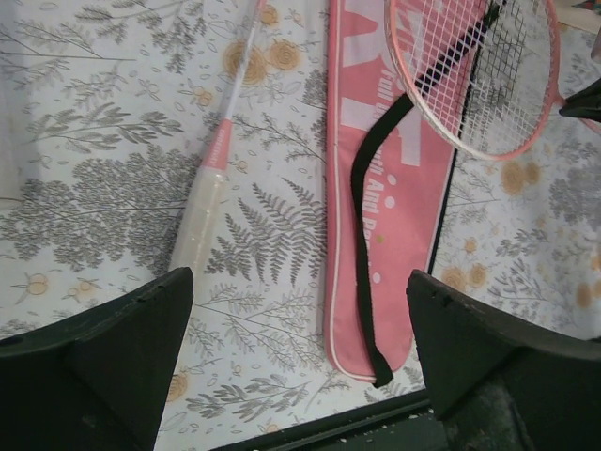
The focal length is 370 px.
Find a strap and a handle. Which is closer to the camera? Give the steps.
Strap: at (401, 107), depth ≈ 38.4 cm
Handle: at (192, 244), depth ≈ 28.4 cm
Depths: 28.4 < 38.4
Answer: handle
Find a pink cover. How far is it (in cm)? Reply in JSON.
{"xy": [408, 174], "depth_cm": 38.6}
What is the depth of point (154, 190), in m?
0.29
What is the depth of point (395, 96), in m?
0.38
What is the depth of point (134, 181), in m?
0.29
